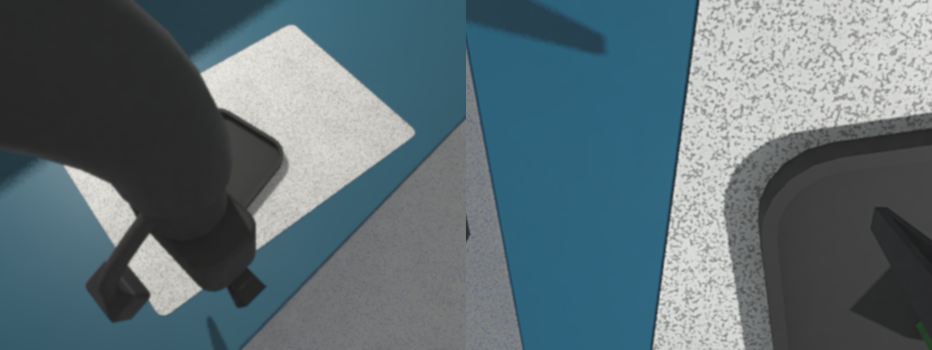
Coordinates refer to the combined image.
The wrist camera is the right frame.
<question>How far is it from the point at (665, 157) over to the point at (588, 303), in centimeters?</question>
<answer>8.2 centimeters</answer>
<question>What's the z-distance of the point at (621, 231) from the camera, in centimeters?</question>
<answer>21.1 centimeters</answer>
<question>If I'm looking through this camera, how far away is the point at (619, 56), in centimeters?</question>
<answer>17.5 centimeters</answer>
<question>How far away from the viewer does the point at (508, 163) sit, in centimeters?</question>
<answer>19.5 centimeters</answer>
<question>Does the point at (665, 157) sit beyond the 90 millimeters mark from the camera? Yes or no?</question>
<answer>yes</answer>
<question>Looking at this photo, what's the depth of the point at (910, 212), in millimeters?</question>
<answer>203 millimeters</answer>
